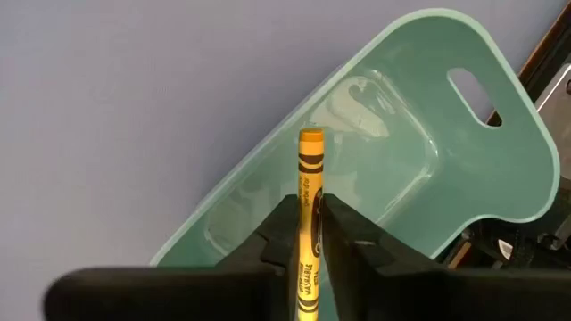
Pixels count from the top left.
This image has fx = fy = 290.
(1) Which object has the greater depth, the surface at (506,190) or the yellow crayon at (309,214)?
Solution: surface at (506,190)
(2) Which object has the greater depth, the surface at (515,201) or the surface at (211,253)?
Solution: surface at (211,253)
(3) Tell me the distance from the viewpoint to the surface at (51,283). I need it in cm.
Solution: 14.5
(4) What distance is there between the yellow crayon at (309,214) and the surface at (249,123), in cm?
Solution: 6.4
(5) Depth estimate for the surface at (270,127), please. I need it in cm.
Solution: 14.8
